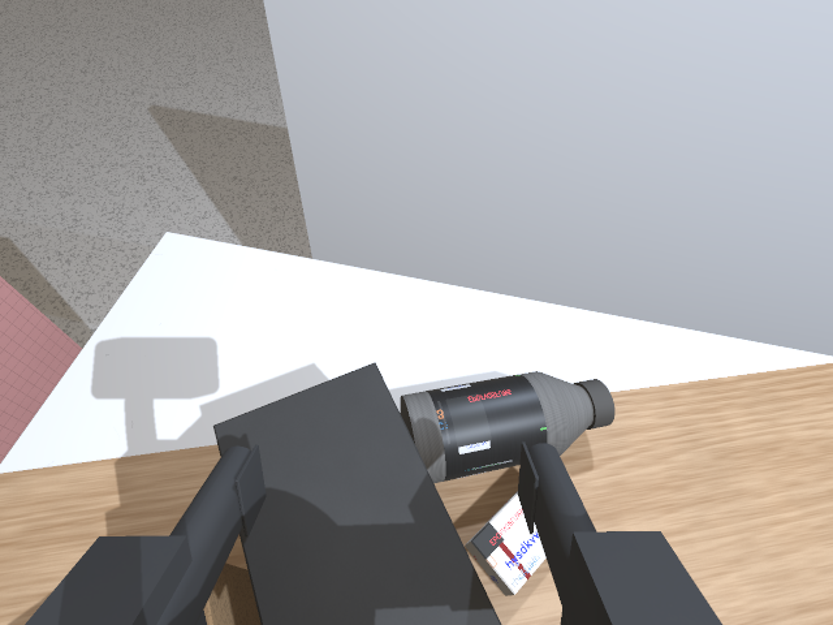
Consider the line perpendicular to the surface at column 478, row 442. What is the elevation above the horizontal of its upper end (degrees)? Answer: 55
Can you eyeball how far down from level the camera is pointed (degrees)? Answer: 56
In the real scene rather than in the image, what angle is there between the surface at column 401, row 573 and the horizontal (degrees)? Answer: 0
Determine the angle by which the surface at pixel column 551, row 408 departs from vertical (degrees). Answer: 77
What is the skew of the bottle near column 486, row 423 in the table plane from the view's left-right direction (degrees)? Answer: 13
